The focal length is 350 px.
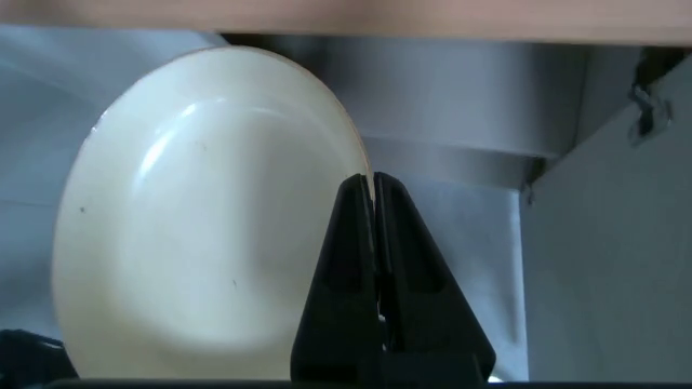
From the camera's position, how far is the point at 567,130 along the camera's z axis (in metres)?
0.472

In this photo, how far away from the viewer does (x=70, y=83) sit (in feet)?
1.955

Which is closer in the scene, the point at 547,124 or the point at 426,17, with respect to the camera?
the point at 426,17

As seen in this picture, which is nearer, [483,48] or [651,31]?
[651,31]

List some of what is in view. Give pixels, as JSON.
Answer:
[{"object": "plate", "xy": [205, 205]}]

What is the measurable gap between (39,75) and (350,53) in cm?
50.4

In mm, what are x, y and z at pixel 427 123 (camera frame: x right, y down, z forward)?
(126, -105, 533)

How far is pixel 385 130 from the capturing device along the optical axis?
54.8 cm

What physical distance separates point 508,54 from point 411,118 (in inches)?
6.49

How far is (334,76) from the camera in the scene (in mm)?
589

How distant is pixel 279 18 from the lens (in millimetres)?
215

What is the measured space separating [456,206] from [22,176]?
2.928 feet

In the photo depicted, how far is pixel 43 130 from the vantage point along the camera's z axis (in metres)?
0.606

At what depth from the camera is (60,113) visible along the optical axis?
2.052 ft

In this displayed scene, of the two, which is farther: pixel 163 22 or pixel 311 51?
pixel 311 51

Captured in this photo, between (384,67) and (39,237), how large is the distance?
26.48 inches

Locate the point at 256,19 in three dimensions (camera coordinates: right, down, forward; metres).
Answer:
(-0.054, -0.108, 0.220)

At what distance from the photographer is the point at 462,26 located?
0.186 meters
